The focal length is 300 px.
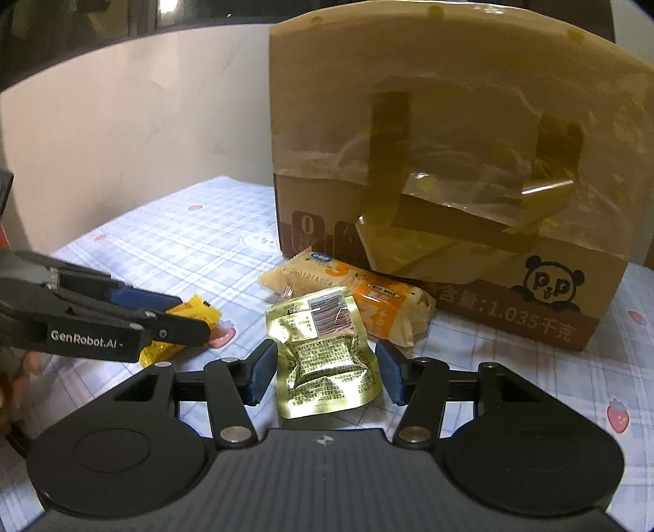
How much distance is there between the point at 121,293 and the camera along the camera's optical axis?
0.181m

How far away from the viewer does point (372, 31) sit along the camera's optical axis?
0.154 m

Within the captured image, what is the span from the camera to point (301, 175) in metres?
0.242

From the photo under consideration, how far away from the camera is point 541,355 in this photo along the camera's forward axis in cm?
17.7

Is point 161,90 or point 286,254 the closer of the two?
point 286,254

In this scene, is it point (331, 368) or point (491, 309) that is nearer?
point (331, 368)

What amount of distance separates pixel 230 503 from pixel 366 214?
0.648ft

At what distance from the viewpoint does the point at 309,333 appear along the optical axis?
146 millimetres

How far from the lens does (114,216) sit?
954 mm

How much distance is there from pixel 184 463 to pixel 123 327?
0.106m

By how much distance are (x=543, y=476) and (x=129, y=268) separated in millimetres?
366

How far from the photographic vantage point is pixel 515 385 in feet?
0.233

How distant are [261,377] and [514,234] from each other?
0.487ft

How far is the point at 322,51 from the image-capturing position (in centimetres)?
18.1

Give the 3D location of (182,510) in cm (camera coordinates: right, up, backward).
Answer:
(-2.2, -3.8, -3.3)

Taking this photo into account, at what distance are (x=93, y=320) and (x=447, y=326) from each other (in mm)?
224

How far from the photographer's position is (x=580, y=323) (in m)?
0.160

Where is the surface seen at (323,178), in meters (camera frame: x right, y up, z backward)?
(0.000, 0.071, -0.233)

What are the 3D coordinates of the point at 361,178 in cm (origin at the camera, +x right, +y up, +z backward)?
(2.7, 6.5, -21.2)

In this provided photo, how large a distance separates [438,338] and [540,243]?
9.7cm

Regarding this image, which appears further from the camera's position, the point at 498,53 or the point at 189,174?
the point at 189,174

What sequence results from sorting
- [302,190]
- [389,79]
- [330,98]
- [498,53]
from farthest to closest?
[302,190], [330,98], [389,79], [498,53]

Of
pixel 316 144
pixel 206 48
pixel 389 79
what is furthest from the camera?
pixel 206 48
